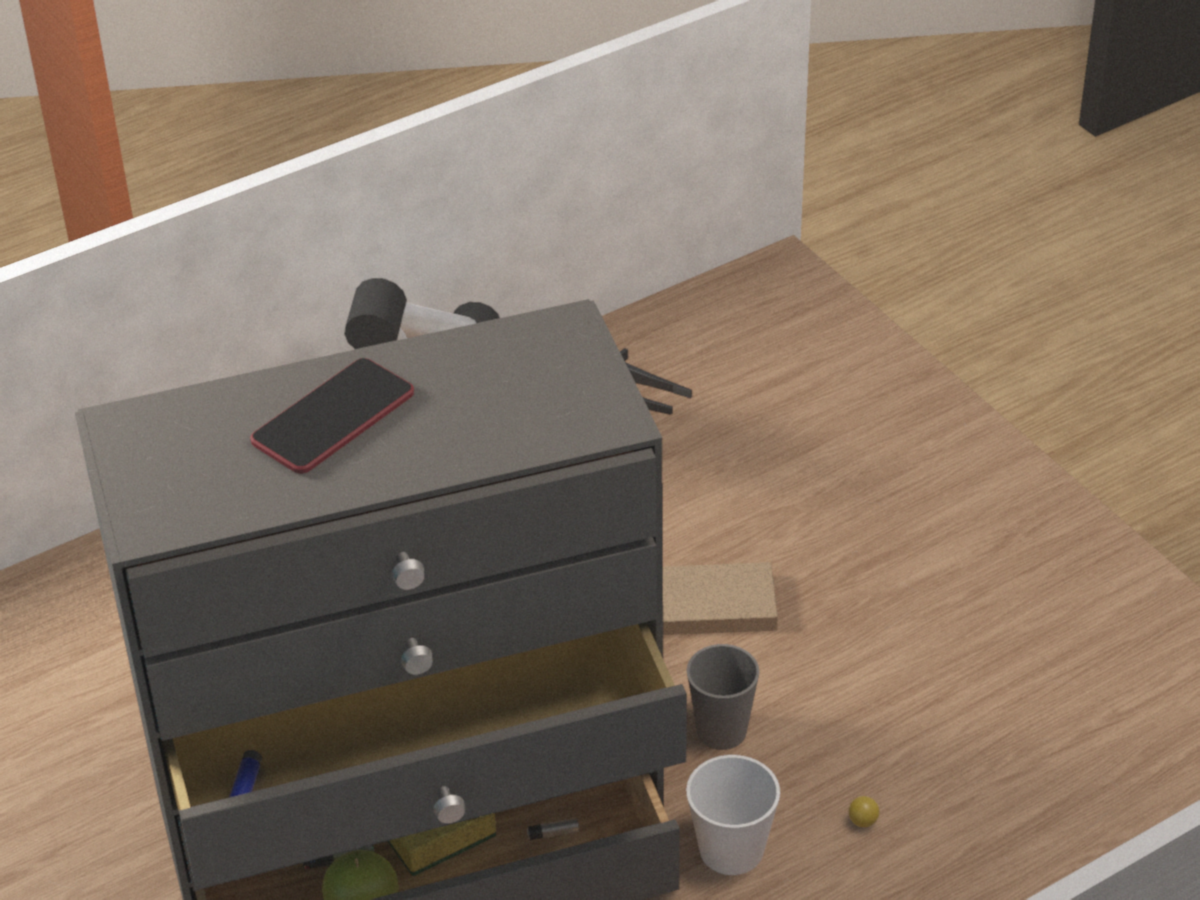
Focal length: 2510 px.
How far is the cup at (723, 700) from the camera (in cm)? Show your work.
True size: about 10.8 cm
Edge pixels: (723, 644), (723, 749)
Apparent size = 749 - 644 = 105 px
Depth = focal length * true size / apparent size = 2510 * 10.8 / 105 = 258.2 cm
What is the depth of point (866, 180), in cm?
476.9
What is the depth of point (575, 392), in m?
2.187
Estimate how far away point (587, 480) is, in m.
2.131
